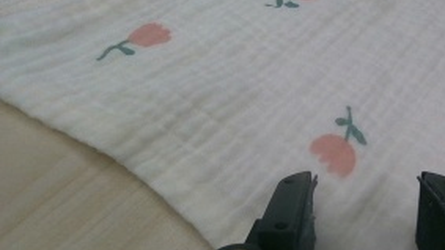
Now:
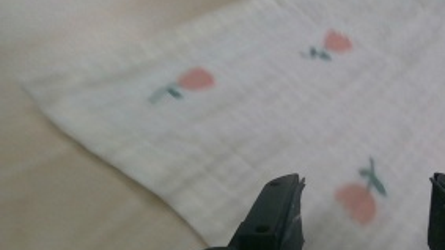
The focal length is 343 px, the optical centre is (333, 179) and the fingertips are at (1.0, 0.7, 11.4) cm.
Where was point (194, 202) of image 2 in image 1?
[152, 161]
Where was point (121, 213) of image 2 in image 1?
[67, 176]
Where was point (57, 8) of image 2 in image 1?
out of view
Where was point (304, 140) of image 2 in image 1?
[274, 92]
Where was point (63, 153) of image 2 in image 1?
out of view
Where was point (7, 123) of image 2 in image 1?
out of view
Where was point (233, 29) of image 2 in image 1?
out of view
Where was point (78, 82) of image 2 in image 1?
[9, 41]
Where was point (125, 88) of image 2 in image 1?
[66, 47]
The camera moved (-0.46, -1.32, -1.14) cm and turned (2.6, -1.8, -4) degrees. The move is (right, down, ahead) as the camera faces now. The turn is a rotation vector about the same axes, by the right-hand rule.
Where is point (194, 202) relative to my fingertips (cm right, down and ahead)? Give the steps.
Match in image 1: (152, 161)
Lens distortion: small
Without the rotation = (152, 161) rotated by (-2.6, 1.8, 4) degrees = (167, 165)
Shift in y = 165 − 202 = -37 px
Pixels from centre = 165 − 179 = -14 px
Depth = (focal length × move down − pixels from centre × move ahead) ÷ shift = (343 × (-1.32) − (-14) × (-1.14)) ÷ (-37) = (-452.76 − 15.96) ÷ (-37) = -468.72 ÷ (-37) = 12.7 cm
Right of the camera = (x − centre x) × depth ÷ focal length = (194 − 333) × 12.7 ÷ 343 = -5.1 cm
Down from the camera = (y − centre y) × depth ÷ focal length = (202 − 179) × 12.7 ÷ 343 = 0.9 cm
Offset = (right, down, depth) − fingertips = (-5.1, 0.9, 12.7) − (1.0, 0.7, 11.4) = (-6.1, 0.2, 1.3) cm
Between the fingers? no
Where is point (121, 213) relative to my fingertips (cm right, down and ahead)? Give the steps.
Match in image 1: (67, 176)
Lens distortion: small
Without the rotation = (67, 176) rotated by (-2.6, 1.8, 4) degrees = (84, 174)
Shift in y = 174 − 213 = -39 px
Pixels from centre = 174 − 179 = -5 px
Depth = (focal length × move down − pixels from centre × move ahead) ÷ shift = (343 × (-1.32) − (-5) × (-1.14)) ÷ (-39) = (-452.76 − 5.7) ÷ (-39) = -458.46 ÷ (-39) = 11.8 cm
Right of the camera = (x − centre x) × depth ÷ focal length = (121 − 333) × 11.8 ÷ 343 = -7.3 cm
Down from the camera = (y − centre y) × depth ÷ focal length = (213 − 179) × 11.8 ÷ 343 = 1.2 cm
Offset = (right, down, depth) − fingertips = (-7.3, 1.2, 11.8) − (1.0, 0.7, 11.4) = (-8.3, 0.5, 0.4) cm
Between the fingers? no
